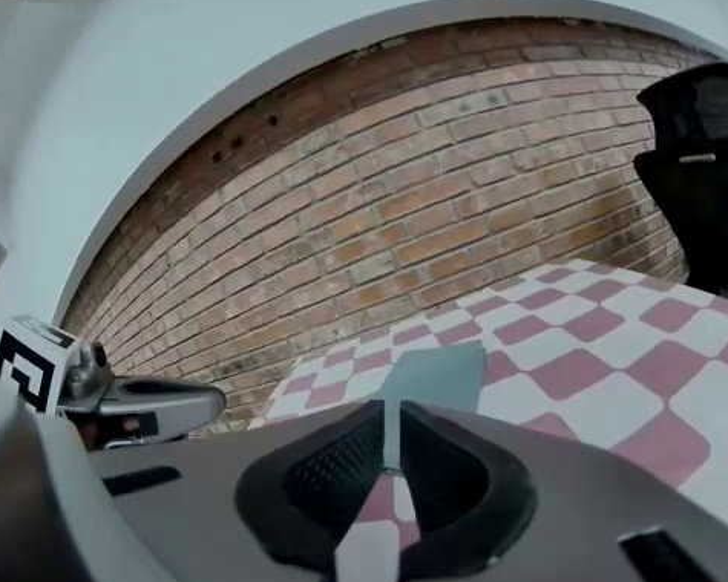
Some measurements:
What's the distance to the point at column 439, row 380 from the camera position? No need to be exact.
300 millimetres.

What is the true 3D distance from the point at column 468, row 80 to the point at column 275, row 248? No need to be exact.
655 millimetres.

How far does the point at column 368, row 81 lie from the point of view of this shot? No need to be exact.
450 millimetres.

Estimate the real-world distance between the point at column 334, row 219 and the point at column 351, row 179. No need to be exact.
104 millimetres.

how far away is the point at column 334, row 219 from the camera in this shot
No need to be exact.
549 millimetres.

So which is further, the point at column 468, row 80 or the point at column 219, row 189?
The point at column 219, row 189.

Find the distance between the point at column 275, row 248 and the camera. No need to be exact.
589 millimetres.

